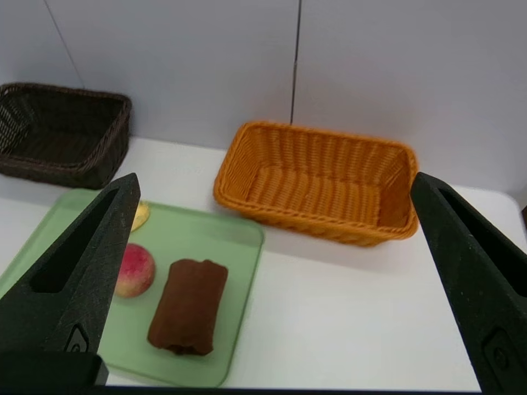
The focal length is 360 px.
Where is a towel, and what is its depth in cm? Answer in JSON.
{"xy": [188, 304], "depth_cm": 45.5}
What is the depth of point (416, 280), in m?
0.524
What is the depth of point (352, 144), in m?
0.579
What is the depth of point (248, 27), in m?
0.501
